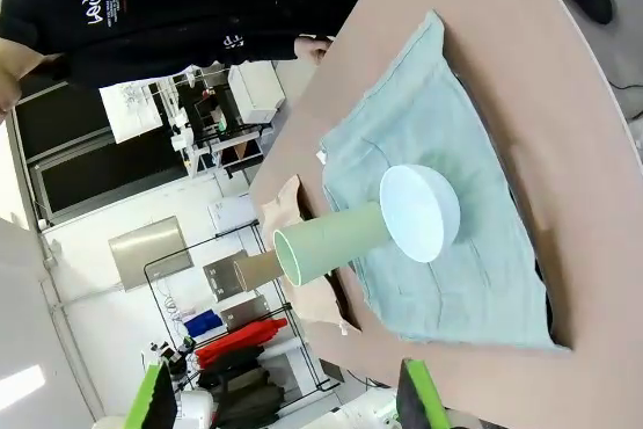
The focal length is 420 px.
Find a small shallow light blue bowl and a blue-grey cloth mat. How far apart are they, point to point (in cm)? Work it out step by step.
Small shallow light blue bowl: pixel (421, 211), depth ≈ 42.5 cm
Blue-grey cloth mat: pixel (460, 295), depth ≈ 49.3 cm
Gap in the image plane ≈ 12.3 cm
Depth gap = 49.3 − 42.5 = 6.8 cm
Straight-line distance = √(gap in the image plane² + depth gap²) = √(12.3² + 6.8²) = 14.1 cm
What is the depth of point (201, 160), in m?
3.708
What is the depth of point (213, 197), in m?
4.658
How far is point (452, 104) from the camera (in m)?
0.374
